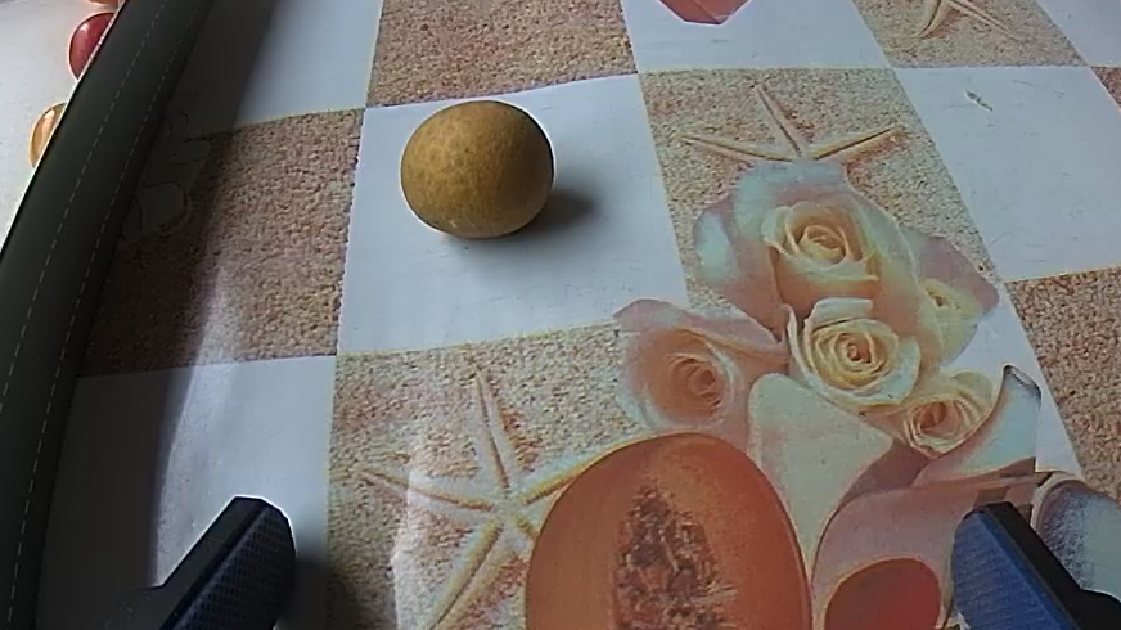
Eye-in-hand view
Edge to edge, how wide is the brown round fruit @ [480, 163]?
1.1 inches
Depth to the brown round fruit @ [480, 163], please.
5.2 inches
